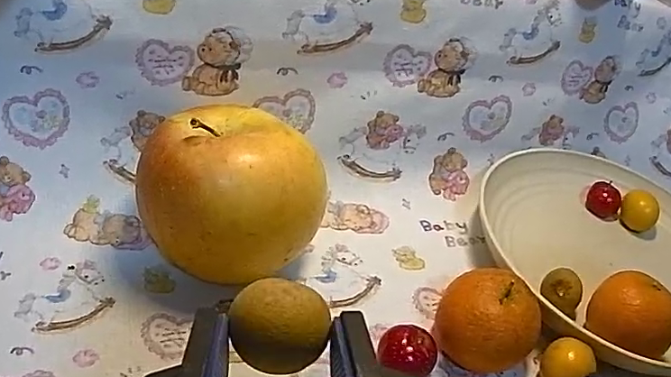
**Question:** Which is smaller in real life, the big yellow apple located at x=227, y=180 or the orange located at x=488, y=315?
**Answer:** The orange

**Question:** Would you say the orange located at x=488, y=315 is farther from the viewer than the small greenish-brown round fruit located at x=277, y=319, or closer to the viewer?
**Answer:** Farther

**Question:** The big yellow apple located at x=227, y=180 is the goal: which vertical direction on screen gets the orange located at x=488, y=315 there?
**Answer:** Up

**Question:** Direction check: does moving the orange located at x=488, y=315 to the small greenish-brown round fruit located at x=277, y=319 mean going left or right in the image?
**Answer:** Left

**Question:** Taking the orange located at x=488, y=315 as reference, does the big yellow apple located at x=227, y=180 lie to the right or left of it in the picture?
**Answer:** Left

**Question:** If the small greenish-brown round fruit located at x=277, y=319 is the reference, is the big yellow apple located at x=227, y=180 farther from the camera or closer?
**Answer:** Farther

